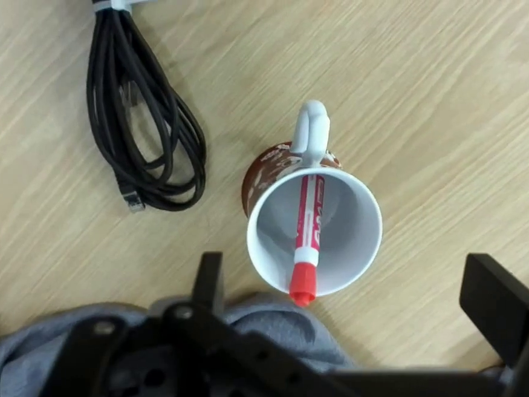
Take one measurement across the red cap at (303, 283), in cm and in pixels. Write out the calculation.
Real size ~ 3.0 cm
Opposite edges: (300, 306), (306, 262)
Size in the image = sqrt((306 - 300)**2 + (306 - 262)**2) = 44 px
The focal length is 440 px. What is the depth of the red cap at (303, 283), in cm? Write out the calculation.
Distance = focal length * real size / size in the image = 440 * 3.0 / 44 = 30.0 cm
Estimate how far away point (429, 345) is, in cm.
45.0
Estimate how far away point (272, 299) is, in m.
0.383
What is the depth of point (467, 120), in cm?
37.2
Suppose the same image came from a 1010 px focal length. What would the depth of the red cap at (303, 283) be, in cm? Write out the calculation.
Distance = focal length * real size / size in the image = 1010 * 3.0 / 44 = 68.9 cm
